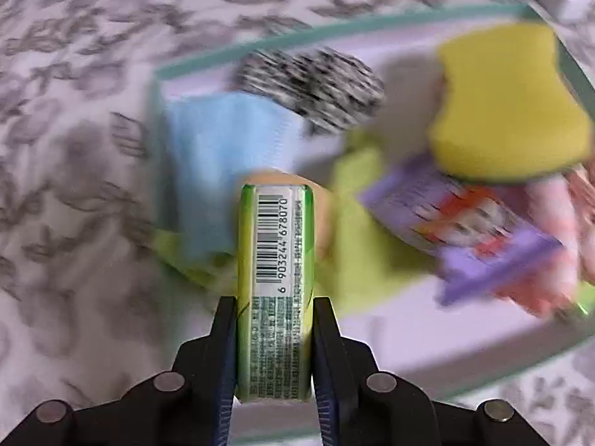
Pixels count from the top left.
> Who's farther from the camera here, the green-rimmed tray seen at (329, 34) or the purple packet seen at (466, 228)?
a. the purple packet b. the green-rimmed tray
b
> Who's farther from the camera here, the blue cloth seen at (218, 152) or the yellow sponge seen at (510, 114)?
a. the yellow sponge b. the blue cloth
b
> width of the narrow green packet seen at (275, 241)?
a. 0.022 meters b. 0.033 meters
a
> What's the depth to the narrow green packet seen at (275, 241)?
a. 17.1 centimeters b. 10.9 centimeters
b
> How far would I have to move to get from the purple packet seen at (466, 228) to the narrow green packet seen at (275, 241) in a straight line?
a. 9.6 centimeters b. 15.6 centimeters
a
